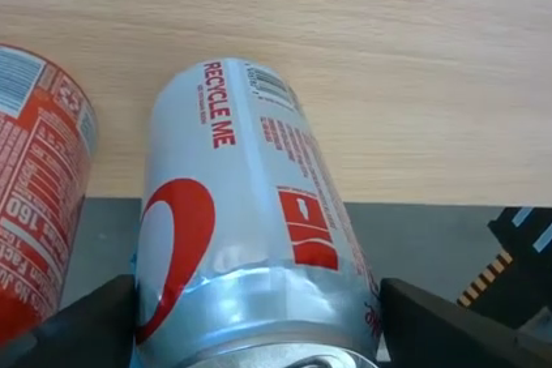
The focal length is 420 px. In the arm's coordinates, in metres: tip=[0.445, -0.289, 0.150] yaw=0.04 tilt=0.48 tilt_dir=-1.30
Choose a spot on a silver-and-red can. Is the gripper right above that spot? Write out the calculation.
Silver-and-red can: at (259, 334)
Where the gripper would land: (259, 294)
Error right in the image ≈ -0.004 m
Error up in the image ≈ 0.014 m (measured parallel to the ground, though from here the point appears below the landing spot)
Image right, in the arm's axes = (cos(yaw), sin(yaw)) = (cos(0.04), sin(0.04)) = (0.999, 0.040)
Image up, in the arm's axes = (-sin(yaw), cos(yaw)) = (-0.040, 0.999)
Move = error right * image right + error up * image up = -0.004 * (0.999, 0.040) + 0.014 * (-0.040, 0.999) = (-0.005, 0.014) m
New position = tip + move = (0.445, -0.289) + (-0.005, 0.014) = (0.440, -0.275) m
Length of the move = sqrt((-0.005)^2 + 0.014^2) = 0.015 m
Lined up (within 0.02 m)? 0.015 < 0.02, so yes
